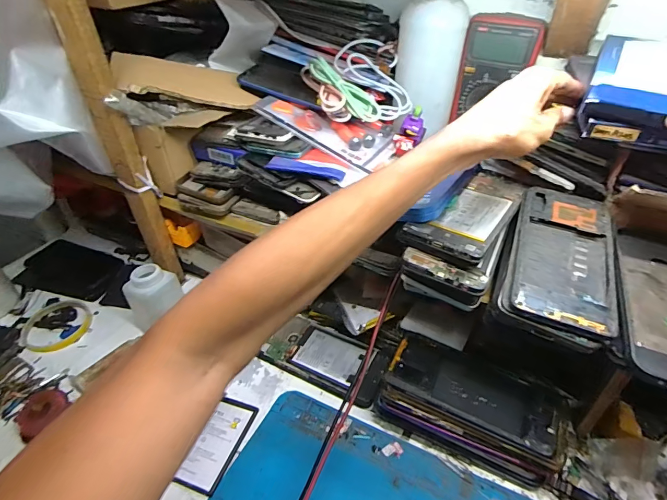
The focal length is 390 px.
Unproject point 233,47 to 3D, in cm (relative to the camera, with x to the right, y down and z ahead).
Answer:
(-12.8, -25.8, 50.0)

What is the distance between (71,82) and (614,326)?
538 millimetres

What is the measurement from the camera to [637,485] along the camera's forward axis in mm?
372

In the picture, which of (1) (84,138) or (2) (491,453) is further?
(1) (84,138)

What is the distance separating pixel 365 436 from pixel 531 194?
0.30 m

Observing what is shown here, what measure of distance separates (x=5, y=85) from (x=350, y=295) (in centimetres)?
41.1

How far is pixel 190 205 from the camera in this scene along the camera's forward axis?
0.50m

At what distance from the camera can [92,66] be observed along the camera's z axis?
0.41 metres

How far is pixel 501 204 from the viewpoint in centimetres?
37.4

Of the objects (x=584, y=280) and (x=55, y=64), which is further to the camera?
(x=55, y=64)

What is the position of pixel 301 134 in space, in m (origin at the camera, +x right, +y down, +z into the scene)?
(-0.038, -0.137, 0.463)

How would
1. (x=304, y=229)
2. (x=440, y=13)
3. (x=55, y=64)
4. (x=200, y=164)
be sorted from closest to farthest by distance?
1. (x=304, y=229)
2. (x=55, y=64)
3. (x=440, y=13)
4. (x=200, y=164)

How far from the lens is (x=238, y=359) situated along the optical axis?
0.26 meters

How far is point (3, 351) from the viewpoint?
0.53 meters

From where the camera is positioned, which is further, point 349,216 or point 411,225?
point 411,225

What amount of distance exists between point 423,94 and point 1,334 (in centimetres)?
67.3

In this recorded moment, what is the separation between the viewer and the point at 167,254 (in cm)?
58.4

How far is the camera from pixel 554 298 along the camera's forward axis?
30.0 cm

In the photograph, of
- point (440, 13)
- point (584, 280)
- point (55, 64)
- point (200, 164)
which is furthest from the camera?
point (200, 164)

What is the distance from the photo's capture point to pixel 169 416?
0.21 m

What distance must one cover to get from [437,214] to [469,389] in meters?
0.18

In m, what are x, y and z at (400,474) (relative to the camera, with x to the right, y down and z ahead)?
(0.065, 0.220, 0.385)

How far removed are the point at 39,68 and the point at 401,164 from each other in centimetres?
37.5
